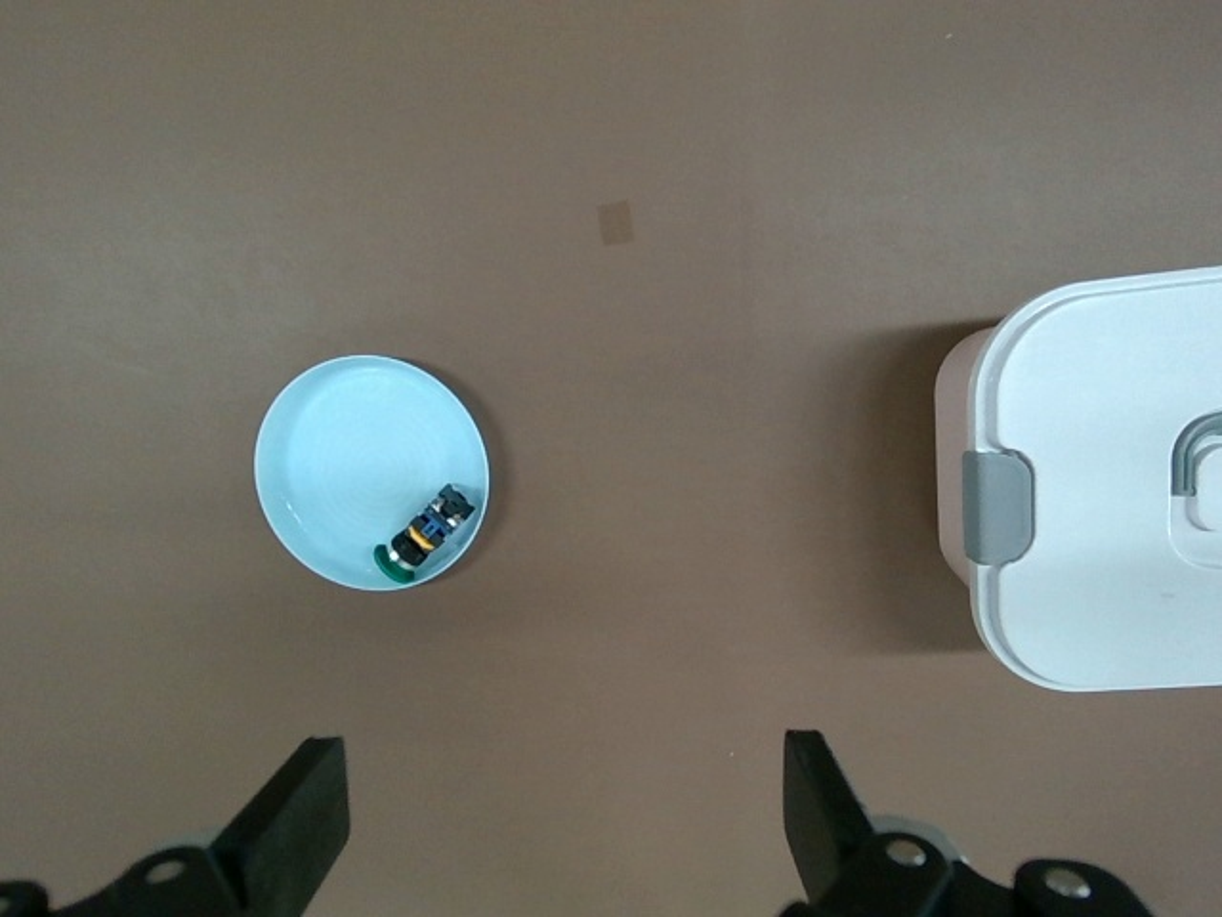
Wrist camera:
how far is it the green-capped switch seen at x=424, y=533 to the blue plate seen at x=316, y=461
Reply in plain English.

The segment joining the green-capped switch and the blue plate has a length of 11 cm.

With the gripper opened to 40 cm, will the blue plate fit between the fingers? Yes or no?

Yes.

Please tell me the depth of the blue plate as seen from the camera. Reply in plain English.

Looking through the camera, the blue plate is about 59 cm away.

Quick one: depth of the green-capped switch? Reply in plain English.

The green-capped switch has a depth from the camera of 56 cm.

